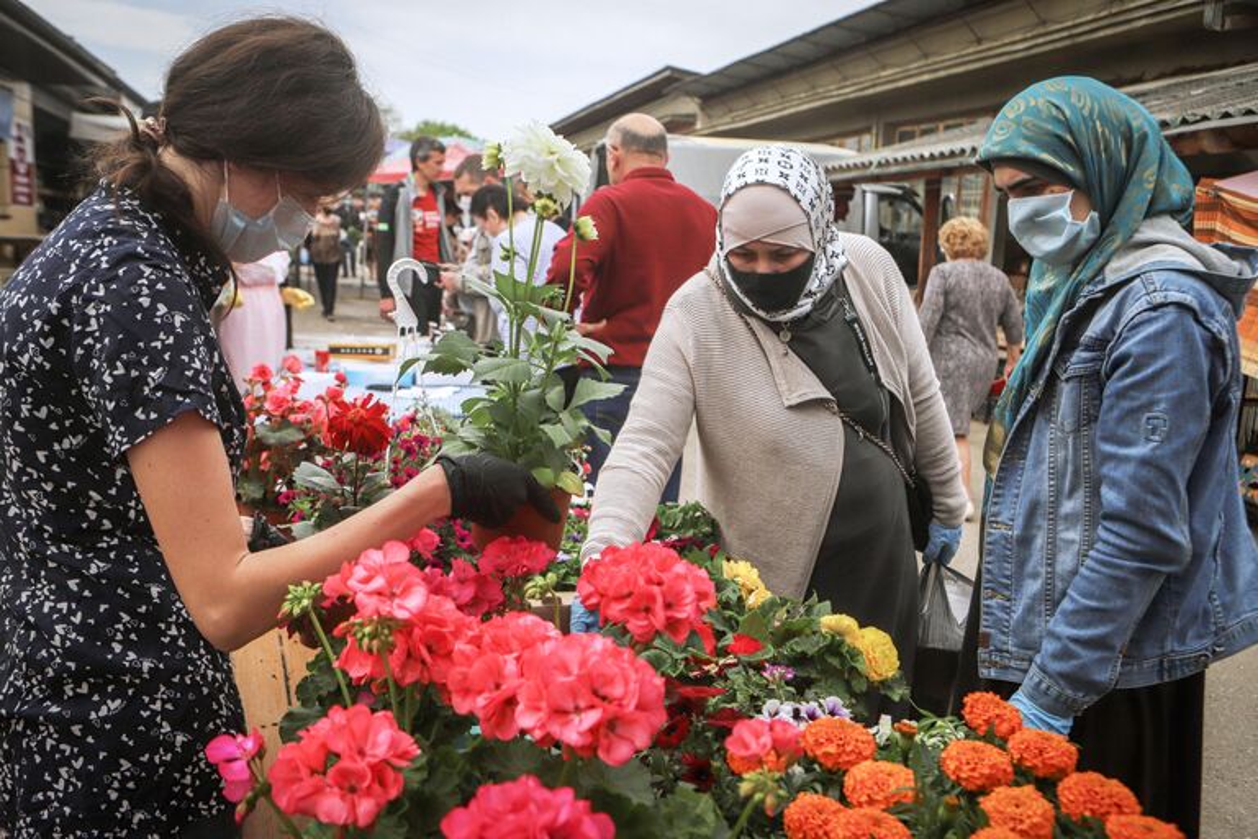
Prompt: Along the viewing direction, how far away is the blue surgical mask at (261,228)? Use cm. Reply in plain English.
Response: From where the picture was taken, the blue surgical mask at (261,228) is about 152.3 centimeters away.

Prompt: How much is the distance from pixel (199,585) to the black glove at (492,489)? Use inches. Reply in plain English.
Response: The direct distance between pixel (199,585) and the black glove at (492,489) works out to 13.3 inches.

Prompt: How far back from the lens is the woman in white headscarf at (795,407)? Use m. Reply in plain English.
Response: The range from the camera to the woman in white headscarf at (795,407) is 2.055 meters.

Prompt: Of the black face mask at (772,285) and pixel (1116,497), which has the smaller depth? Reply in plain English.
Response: Comparing how far the black face mask at (772,285) and pixel (1116,497) are from the camera, the nearer is pixel (1116,497).

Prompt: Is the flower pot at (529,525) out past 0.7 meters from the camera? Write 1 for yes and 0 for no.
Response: 1

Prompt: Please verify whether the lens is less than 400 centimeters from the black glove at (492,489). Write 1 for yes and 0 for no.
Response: 1

